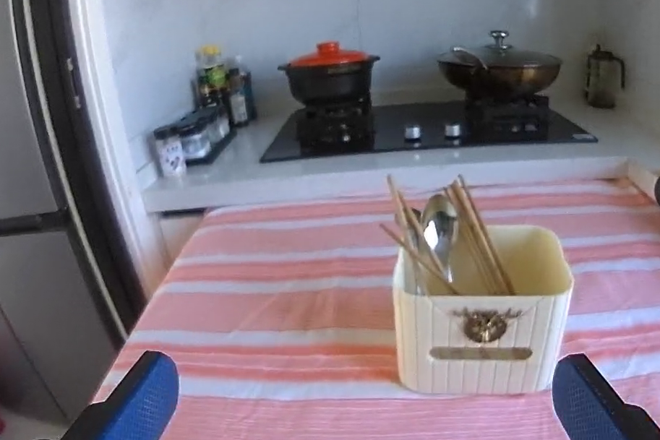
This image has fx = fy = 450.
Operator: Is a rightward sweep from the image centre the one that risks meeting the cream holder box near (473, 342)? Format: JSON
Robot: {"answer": "yes"}
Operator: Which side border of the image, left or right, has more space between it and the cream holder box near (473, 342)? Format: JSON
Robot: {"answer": "left"}
